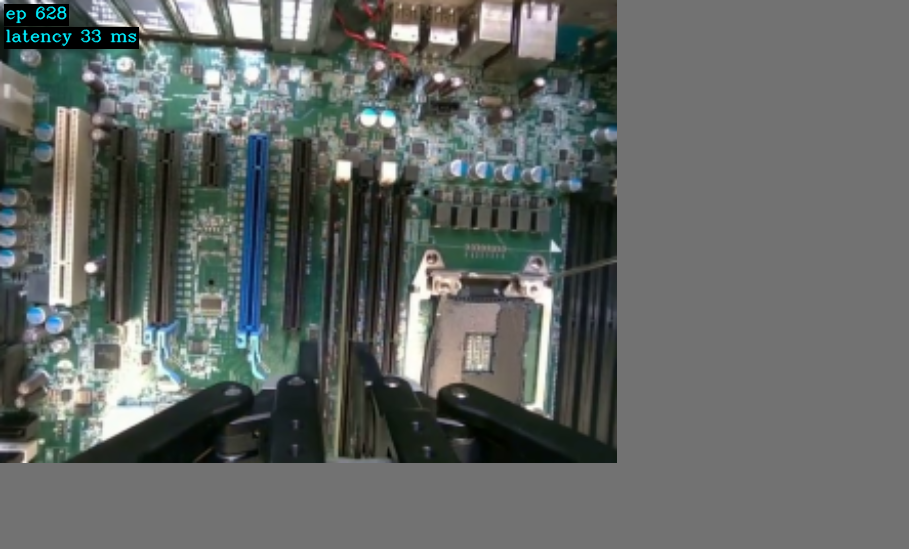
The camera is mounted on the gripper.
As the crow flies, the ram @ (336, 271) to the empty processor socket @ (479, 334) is 8 cm.
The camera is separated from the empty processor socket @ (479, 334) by 19 cm.
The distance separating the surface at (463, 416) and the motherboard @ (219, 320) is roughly 12 cm.
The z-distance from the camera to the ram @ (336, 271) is 19 cm.
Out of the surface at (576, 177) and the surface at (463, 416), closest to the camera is the surface at (463, 416).
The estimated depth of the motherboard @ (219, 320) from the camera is 19 cm.
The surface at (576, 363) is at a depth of 20 cm.
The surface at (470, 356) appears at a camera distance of 19 cm.
